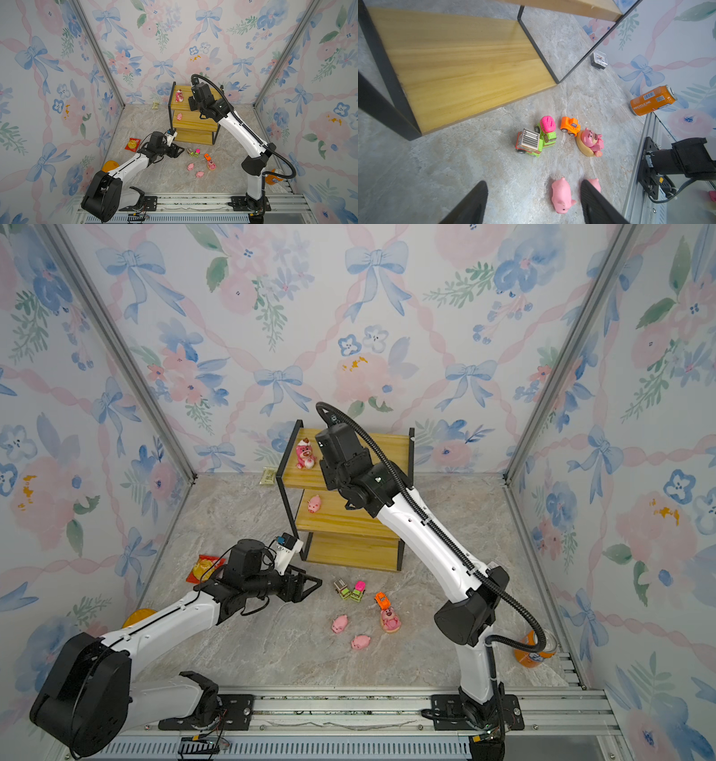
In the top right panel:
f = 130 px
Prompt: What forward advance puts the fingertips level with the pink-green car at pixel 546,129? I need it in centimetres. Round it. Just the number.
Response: 13

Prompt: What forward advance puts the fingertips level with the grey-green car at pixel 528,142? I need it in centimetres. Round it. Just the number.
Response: 9

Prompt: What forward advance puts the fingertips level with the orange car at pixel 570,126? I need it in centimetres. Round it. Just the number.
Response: 17

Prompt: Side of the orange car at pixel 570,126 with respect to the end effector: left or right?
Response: right

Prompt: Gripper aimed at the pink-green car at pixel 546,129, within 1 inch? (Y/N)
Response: N

